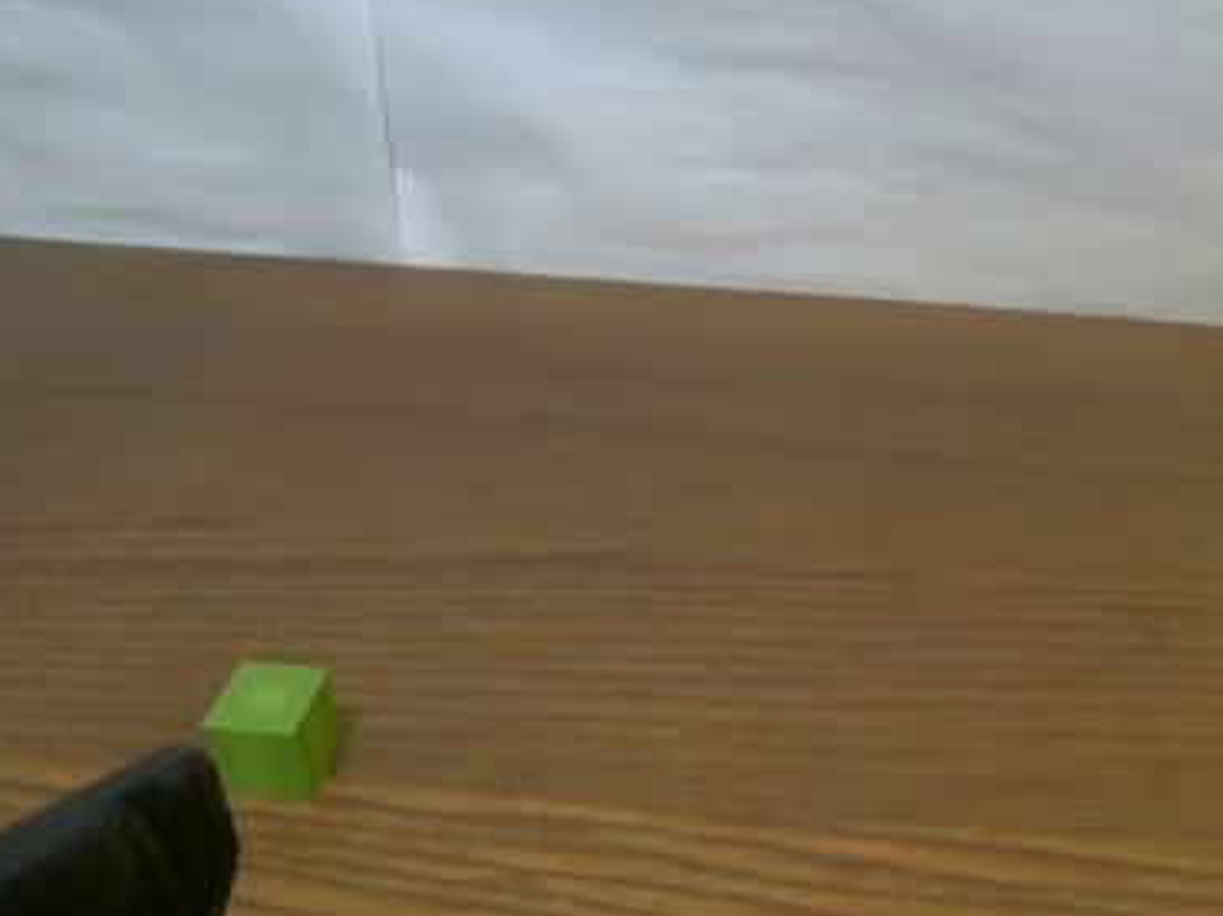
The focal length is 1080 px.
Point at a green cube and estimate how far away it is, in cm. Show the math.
Pixel: (271, 716)
Edge pixels: (268, 663), (268, 792)
Size in pixels = 792 - 663 = 129 px
Real size ≈ 3.7 cm
Depth = focal length · real size / size in pixels = 1080 · 3.7 / 129 = 31.0 cm
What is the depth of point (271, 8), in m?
0.57
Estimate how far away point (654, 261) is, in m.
0.63
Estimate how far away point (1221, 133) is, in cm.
57.5
